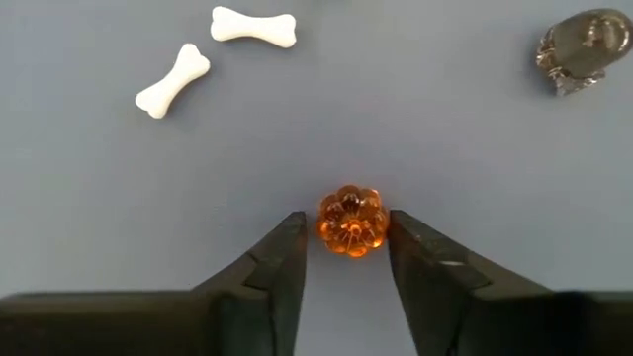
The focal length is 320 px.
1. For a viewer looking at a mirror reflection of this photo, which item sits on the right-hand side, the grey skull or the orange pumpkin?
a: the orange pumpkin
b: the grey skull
a
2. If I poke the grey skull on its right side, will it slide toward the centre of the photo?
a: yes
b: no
a
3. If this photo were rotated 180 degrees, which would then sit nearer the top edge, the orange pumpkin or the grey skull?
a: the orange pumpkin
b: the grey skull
a
